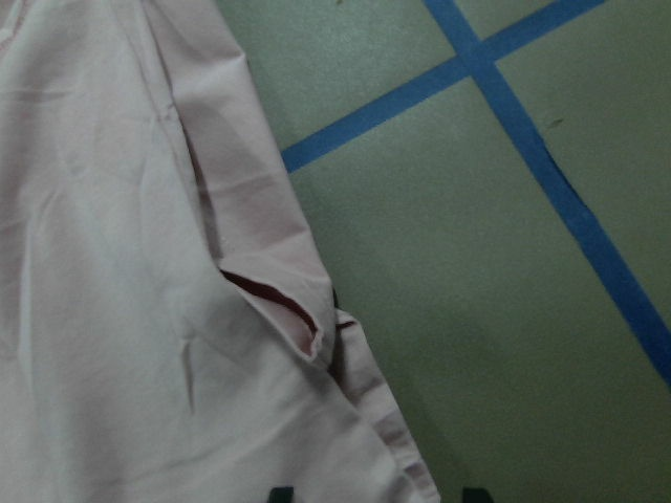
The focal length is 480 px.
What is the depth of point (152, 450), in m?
0.178
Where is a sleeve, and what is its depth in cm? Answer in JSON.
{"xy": [259, 236], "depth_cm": 18.7}
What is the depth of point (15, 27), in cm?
22.1
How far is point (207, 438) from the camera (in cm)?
17.5
